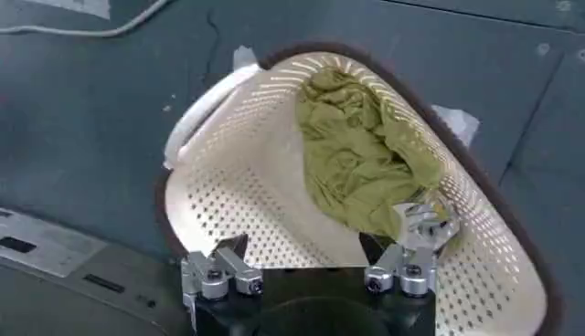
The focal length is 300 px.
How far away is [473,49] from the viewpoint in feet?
0.943

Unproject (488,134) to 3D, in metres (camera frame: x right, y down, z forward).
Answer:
(0.205, -0.035, 0.310)

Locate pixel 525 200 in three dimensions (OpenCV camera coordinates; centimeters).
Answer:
(25.6, 3.5, 32.7)

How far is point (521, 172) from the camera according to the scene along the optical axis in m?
0.317

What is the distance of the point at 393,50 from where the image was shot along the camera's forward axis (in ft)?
0.990

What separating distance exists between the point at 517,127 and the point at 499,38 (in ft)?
0.295

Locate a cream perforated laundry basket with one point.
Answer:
(238,173)

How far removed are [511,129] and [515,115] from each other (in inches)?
0.55

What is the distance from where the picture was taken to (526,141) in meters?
0.306

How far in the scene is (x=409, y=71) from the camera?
30.5 cm

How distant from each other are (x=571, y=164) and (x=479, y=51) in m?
0.154

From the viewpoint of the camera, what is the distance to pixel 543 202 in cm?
32.4

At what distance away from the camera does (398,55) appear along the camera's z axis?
0.992ft

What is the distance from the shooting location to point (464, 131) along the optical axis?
0.314 m

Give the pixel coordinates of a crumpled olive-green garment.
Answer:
(361,155)

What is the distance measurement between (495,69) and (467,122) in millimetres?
55
